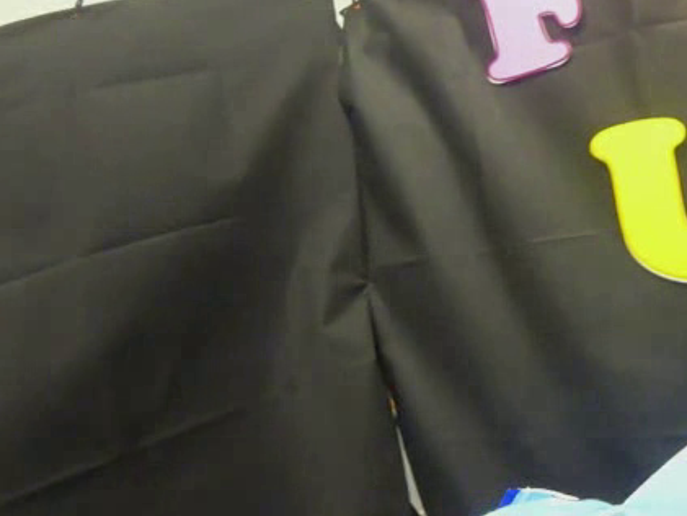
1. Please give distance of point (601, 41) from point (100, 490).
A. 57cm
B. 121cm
B
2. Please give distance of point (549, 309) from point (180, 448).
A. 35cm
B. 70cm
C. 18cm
B
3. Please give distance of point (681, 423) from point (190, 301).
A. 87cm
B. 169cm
A
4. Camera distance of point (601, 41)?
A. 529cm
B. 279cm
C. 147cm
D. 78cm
D
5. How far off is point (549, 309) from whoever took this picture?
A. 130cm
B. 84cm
B
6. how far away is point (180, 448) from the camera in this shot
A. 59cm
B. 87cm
B
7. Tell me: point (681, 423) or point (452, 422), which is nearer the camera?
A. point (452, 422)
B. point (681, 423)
B
